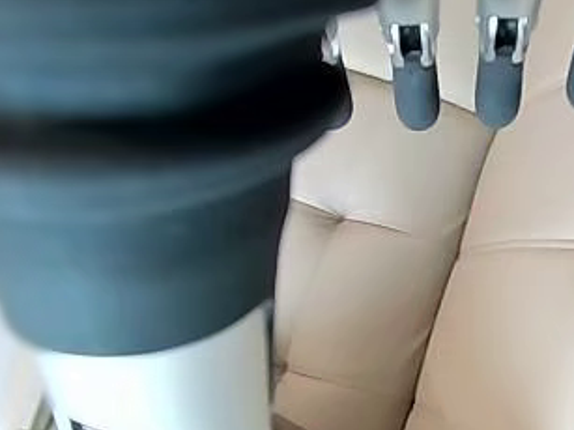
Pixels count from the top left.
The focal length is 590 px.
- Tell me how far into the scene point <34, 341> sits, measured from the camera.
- 6.5 cm
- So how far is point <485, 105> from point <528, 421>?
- 44.4 cm
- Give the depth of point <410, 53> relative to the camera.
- 15.1 cm
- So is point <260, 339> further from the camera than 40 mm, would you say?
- yes
